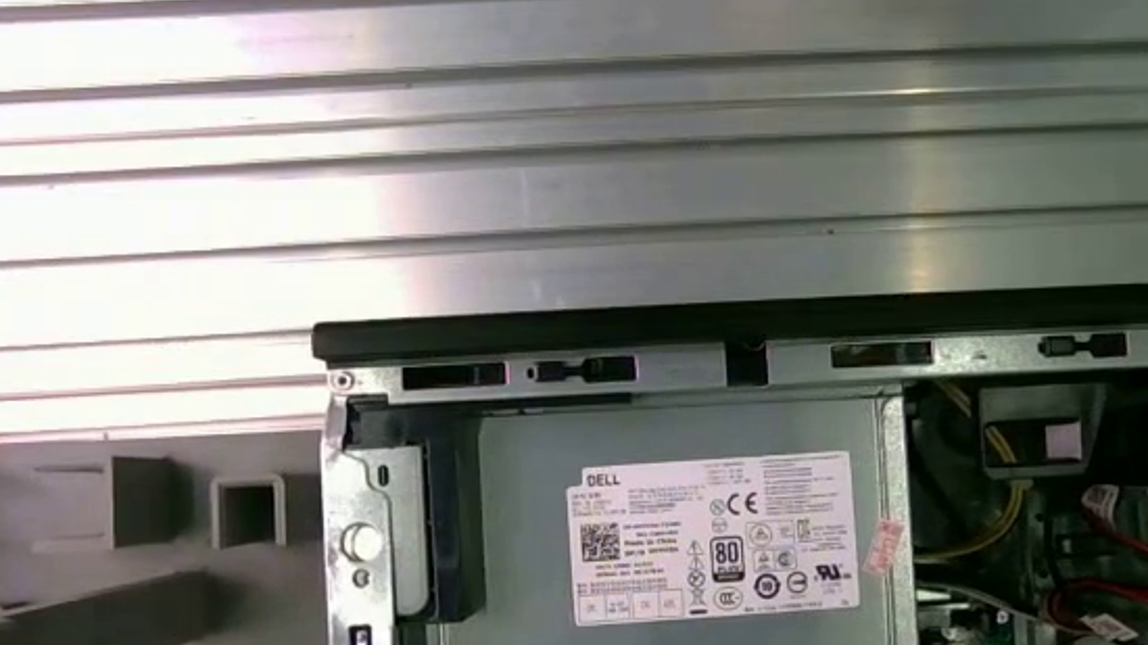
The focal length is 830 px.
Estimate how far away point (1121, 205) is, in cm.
39.3
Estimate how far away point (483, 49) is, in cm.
38.9
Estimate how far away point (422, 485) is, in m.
0.21
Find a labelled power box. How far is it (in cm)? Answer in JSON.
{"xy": [687, 552], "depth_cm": 22.3}
